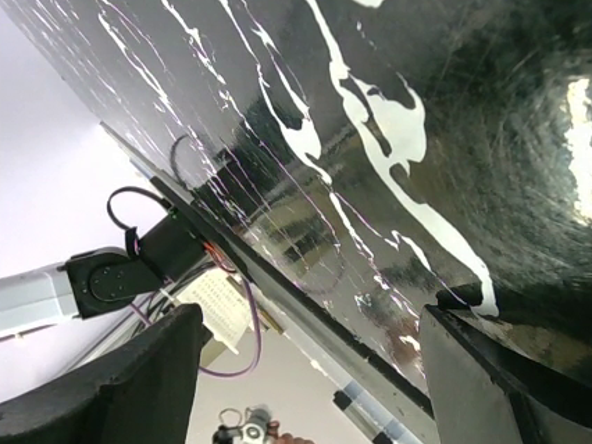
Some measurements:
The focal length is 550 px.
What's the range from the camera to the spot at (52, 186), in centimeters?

81.1 centimeters.

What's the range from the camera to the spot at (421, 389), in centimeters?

26.5 centimeters.

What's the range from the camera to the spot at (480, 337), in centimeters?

10.9 centimeters.

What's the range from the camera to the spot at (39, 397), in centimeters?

8.4 centimeters.

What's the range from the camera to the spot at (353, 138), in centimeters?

10.7 centimeters.

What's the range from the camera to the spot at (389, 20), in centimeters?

7.0 centimeters.

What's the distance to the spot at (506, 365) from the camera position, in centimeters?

9.3 centimeters.

